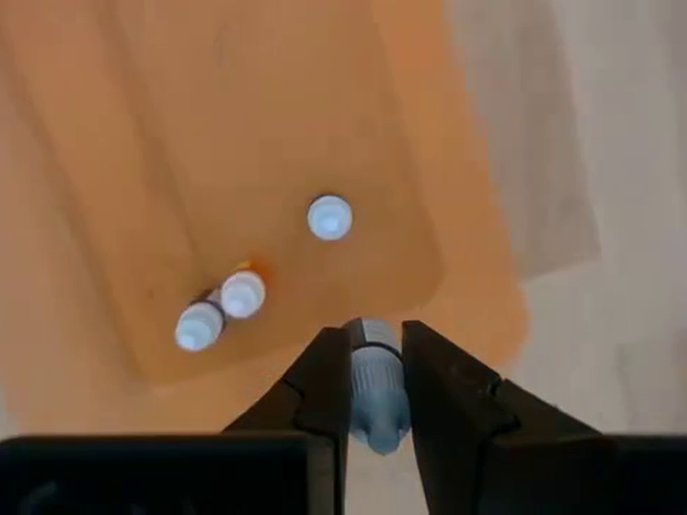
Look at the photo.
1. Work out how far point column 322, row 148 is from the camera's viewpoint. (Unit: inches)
8 in
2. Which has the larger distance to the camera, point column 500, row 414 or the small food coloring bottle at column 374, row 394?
The small food coloring bottle at column 374, row 394
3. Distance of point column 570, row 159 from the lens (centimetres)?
22 cm
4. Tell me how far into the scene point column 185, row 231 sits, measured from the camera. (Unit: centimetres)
21 cm
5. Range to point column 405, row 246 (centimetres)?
22 cm
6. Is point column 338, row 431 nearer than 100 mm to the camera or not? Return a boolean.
True
